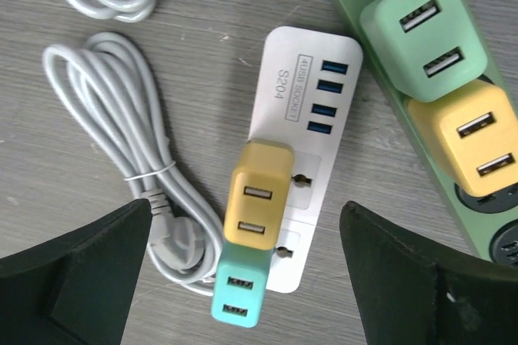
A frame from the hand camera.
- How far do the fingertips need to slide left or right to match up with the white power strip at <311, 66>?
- Right: 3.4 centimeters.
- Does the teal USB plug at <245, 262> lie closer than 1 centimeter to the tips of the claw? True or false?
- False.
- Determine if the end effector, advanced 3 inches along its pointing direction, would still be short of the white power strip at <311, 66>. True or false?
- False.
